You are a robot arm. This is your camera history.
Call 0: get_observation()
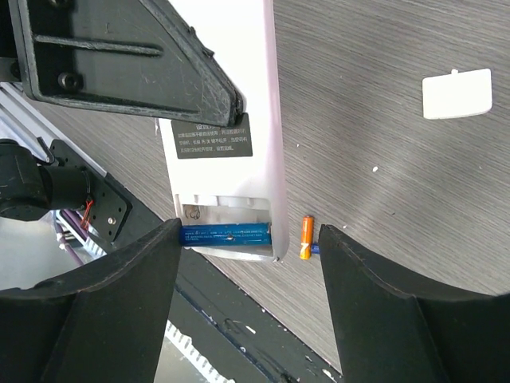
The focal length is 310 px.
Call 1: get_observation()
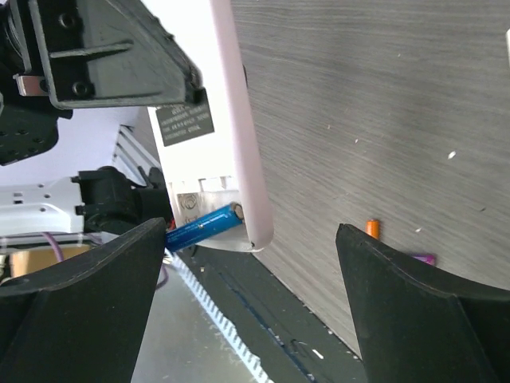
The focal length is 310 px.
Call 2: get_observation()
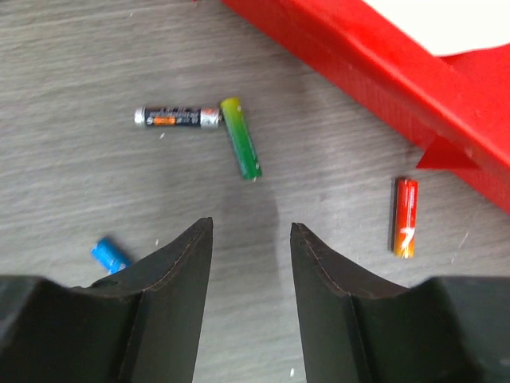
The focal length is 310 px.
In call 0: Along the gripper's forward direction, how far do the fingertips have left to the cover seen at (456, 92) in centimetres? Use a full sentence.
Moving straight along its axis, the tool tip reaches the level of the cover seen at (456, 92) after 14.7 cm.
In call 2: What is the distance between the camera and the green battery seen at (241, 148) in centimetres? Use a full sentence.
Looking through the camera, the green battery seen at (241, 148) is about 16.3 cm away.
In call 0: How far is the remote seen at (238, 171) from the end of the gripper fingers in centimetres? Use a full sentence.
Distance from the claw tips to the remote seen at (238, 171) is estimated at 3.4 cm.
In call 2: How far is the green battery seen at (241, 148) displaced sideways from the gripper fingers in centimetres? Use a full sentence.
Taken left-right from the claw, the green battery seen at (241, 148) is located 0.5 cm to the left.
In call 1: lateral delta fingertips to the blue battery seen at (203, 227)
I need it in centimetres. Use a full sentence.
The lateral shift required before the jaws line up with the blue battery seen at (203, 227) is 1.9 cm to the left.
